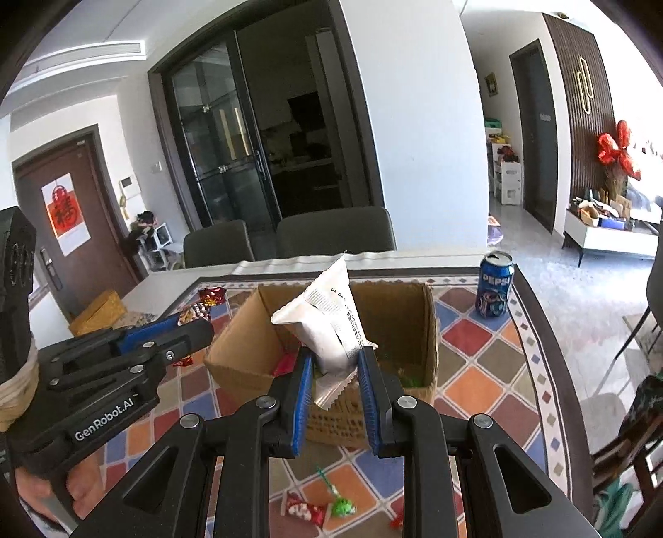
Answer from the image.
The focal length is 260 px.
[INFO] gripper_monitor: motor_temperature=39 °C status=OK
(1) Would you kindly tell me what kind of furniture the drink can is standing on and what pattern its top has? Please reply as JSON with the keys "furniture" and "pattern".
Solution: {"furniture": "table", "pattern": "multicoloured tiles"}
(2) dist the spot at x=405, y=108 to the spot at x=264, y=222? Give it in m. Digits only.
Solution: 1.223
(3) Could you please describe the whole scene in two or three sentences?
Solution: A black gripper with blue-lined fingers holds a white packet above an open cardboard box on a table with a colourful tiled pattern. Wrapped candies and a dark blue drink can are also on the table. Behind it are grey chairs, a glass-panelled door, a brown door with a red picture on it, and a bright area with red decorations.
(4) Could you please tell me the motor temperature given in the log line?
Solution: The motor temperature in the log line is 39 °C.
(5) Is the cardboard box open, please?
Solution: Yes, it is open.
